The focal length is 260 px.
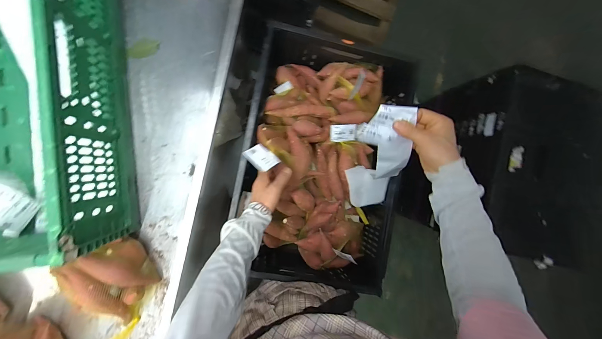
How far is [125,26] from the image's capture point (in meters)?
0.53

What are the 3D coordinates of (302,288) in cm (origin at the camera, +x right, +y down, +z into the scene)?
(0.4, 23.8, 51.5)

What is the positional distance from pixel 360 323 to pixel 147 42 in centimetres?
64.4

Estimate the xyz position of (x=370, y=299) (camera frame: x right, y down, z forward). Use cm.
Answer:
(31.7, 58.8, 116.1)

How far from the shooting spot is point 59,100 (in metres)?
0.35

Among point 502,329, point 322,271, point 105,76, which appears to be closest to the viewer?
point 502,329

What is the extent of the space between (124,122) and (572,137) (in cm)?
117.2

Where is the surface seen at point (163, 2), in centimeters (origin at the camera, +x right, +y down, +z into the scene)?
(-29.7, -36.2, 55.6)

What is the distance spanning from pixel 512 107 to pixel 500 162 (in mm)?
160

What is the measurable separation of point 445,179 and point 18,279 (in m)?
0.81

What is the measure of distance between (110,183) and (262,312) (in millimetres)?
361

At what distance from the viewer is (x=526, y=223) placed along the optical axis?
769mm

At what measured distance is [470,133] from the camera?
836mm

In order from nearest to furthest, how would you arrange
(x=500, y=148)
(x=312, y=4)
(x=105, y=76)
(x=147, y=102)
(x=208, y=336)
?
(x=208, y=336) → (x=105, y=76) → (x=147, y=102) → (x=500, y=148) → (x=312, y=4)

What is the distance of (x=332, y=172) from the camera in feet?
2.22

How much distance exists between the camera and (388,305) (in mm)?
1155

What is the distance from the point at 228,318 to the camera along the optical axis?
364mm

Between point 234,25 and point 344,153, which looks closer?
point 234,25

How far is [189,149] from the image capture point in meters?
0.56

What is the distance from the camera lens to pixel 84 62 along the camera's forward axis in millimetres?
419

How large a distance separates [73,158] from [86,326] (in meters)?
0.39

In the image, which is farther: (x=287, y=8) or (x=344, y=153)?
(x=287, y=8)

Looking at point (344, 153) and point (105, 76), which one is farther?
point (344, 153)
